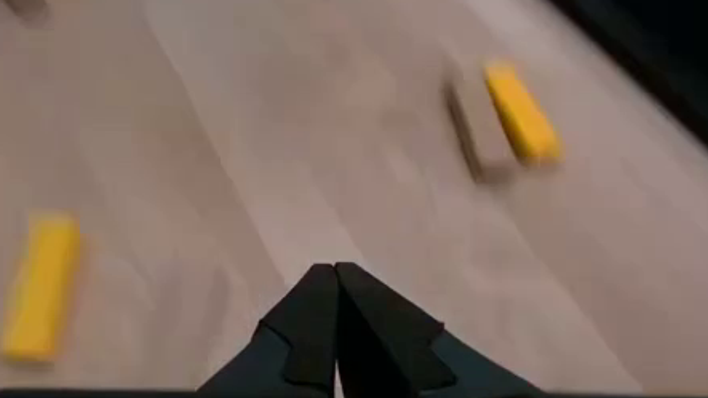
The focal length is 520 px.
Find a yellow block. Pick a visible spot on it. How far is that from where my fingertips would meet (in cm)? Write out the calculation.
Where the fingertips would meet: pixel (337, 279), depth ≈ 10.9 cm
Yellow block: pixel (37, 309), depth ≈ 25.4 cm
Forward = object depth - fingertip depth = 25.4 - 10.9 = 14.5 cm
Right of the fingertips ≈ -13.4 cm
Down from the fingertips ≈ 4.0 cm
Total distance = √(forward² + right² + down²) = √(14.5² + (-13.4)² + 4.0²) = 20.1 cm
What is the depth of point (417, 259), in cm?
29.2
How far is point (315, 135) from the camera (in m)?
0.333
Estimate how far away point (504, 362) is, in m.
0.265
